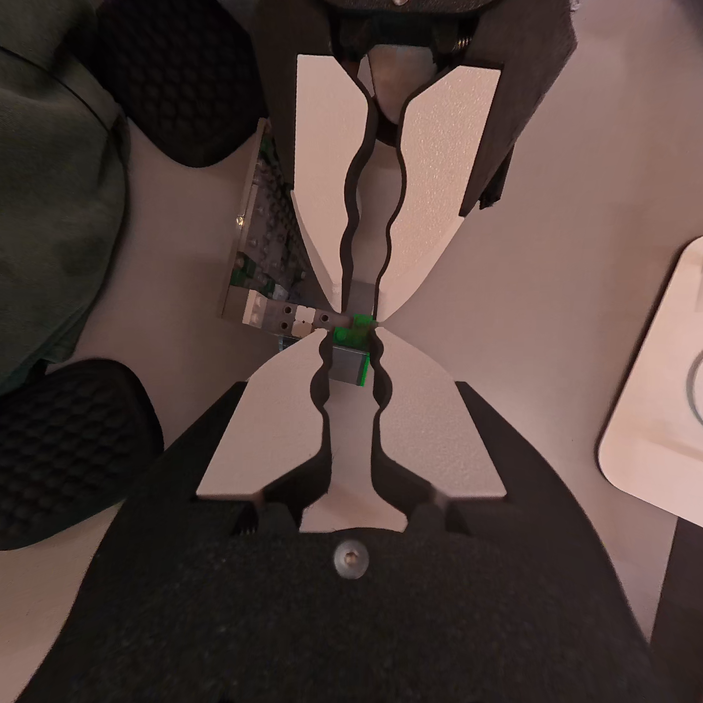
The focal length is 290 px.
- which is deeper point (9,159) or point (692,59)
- Point (692,59), by depth.
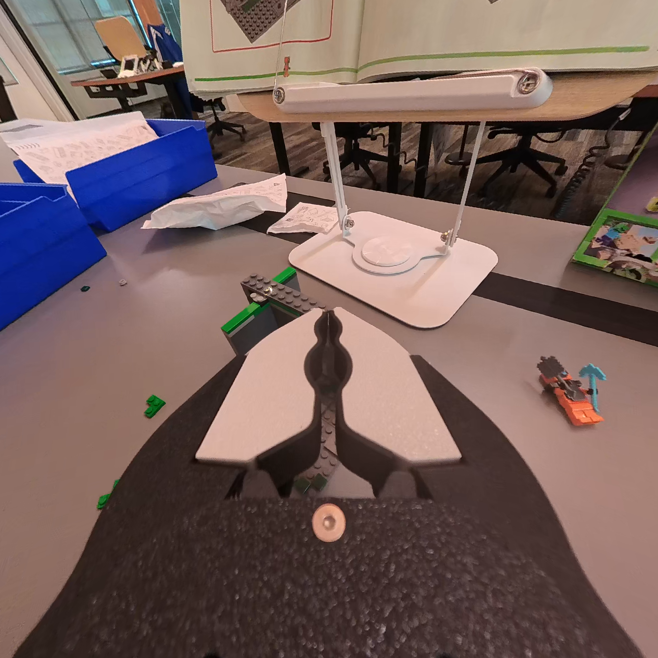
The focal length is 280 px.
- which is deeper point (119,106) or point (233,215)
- Point (119,106), by depth.
